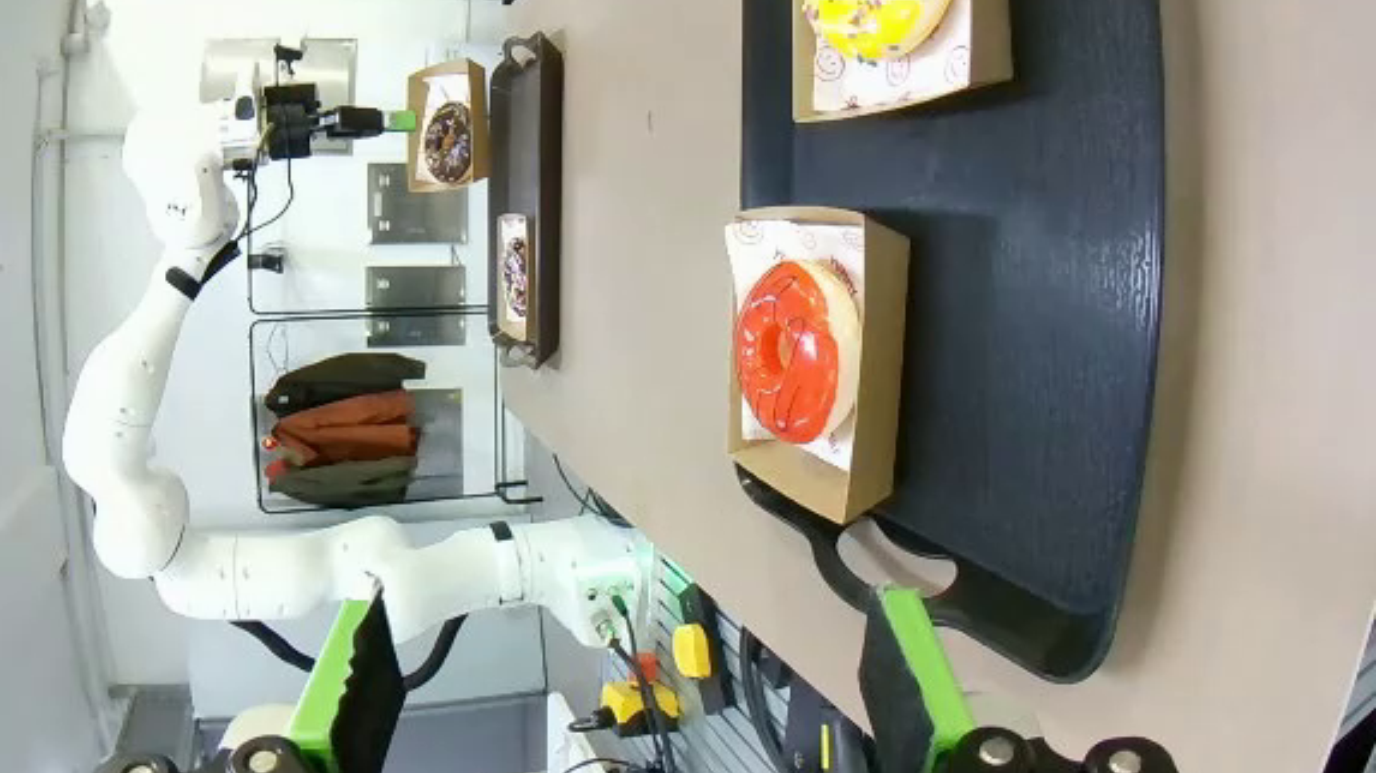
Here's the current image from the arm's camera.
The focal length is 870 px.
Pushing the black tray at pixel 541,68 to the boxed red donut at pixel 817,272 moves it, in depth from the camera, closer
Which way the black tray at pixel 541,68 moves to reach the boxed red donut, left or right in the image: right.
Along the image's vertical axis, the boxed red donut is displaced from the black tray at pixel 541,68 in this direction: down.
